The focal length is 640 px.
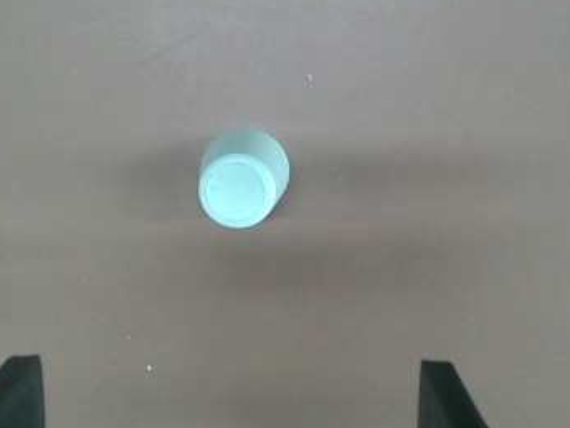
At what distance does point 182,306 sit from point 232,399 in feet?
0.323

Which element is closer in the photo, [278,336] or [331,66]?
[331,66]

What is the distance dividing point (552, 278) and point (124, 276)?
14.84 inches

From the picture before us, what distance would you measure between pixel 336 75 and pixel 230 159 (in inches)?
5.18

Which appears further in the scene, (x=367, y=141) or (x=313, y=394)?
(x=313, y=394)

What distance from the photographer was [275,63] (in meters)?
0.525

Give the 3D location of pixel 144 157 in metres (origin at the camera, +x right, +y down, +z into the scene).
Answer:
(-0.120, -0.049, 0.546)

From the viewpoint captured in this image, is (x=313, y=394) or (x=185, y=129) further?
(x=313, y=394)

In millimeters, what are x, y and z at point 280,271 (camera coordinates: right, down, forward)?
(-4, 49, 571)

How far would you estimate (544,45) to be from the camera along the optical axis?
52.0 centimetres

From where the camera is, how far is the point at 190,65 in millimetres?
526

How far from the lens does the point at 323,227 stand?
0.561 m

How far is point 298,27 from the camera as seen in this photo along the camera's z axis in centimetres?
51.7

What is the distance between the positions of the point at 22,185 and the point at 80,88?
0.330ft

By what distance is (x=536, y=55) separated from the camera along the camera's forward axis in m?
0.522

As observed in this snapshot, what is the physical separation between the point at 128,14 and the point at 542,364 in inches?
18.77

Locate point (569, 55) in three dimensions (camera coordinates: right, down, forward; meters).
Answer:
(0.237, -0.132, 0.522)

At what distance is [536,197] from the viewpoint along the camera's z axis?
0.553m

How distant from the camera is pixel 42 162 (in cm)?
54.7

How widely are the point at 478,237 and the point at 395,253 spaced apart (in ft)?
0.240

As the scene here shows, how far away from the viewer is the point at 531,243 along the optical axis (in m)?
0.564
